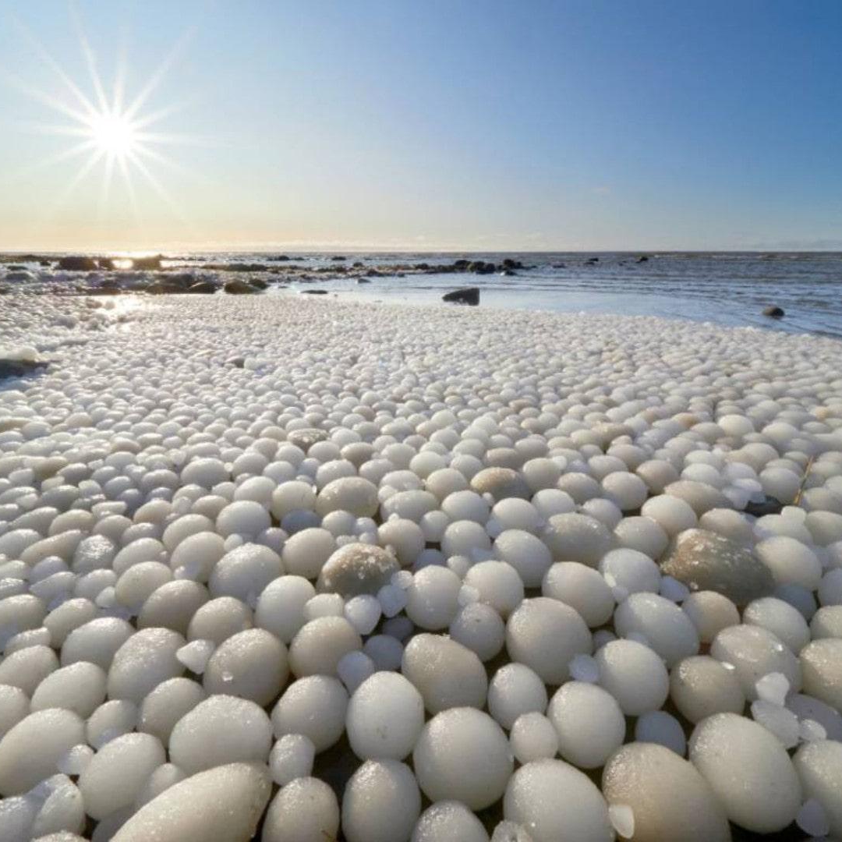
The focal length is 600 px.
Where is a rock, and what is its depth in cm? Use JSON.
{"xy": [718, 566], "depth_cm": 74.6}
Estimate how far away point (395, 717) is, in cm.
56.9
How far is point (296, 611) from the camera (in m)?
0.697
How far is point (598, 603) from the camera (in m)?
0.700
